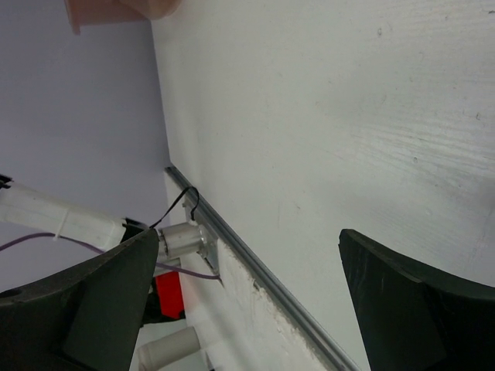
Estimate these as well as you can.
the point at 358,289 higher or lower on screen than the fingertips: lower
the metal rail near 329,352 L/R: right
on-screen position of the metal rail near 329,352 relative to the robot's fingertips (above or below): below
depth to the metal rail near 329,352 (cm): 30.2
